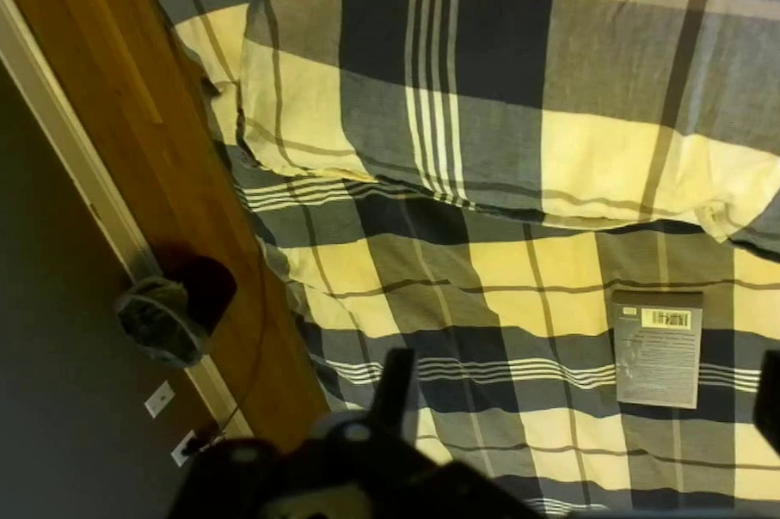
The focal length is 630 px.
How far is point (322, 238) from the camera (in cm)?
86.5
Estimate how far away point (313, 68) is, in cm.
47.1
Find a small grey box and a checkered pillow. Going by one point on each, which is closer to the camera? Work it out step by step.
Small grey box: pixel (658, 351), depth ≈ 80.9 cm
Checkered pillow: pixel (614, 97), depth ≈ 37.9 cm
Comparison: 37.9 < 80.9
Closer: checkered pillow
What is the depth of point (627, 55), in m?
0.361
